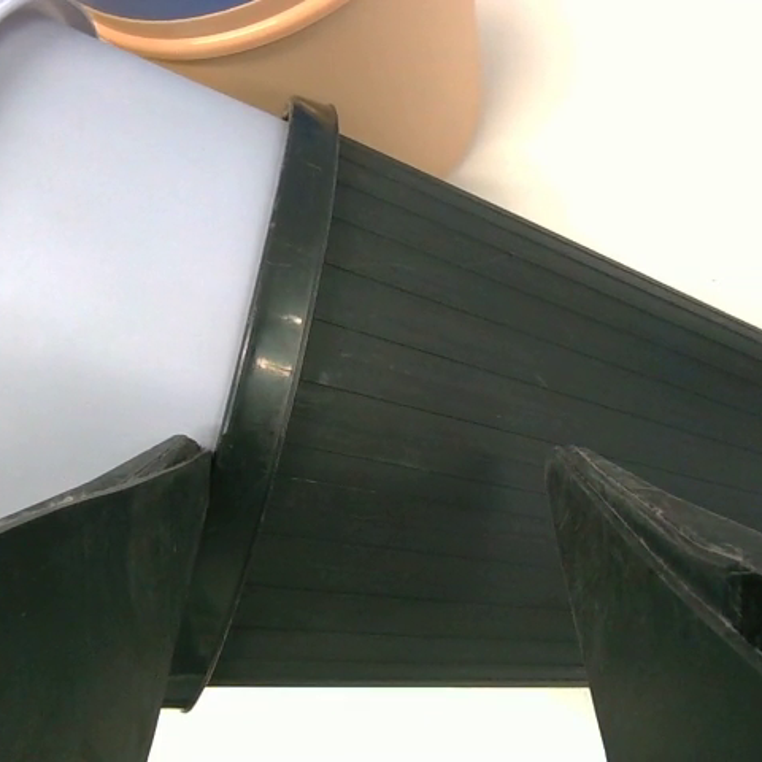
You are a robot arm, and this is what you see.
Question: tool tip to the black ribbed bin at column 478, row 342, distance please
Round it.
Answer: 7 cm in a straight line.

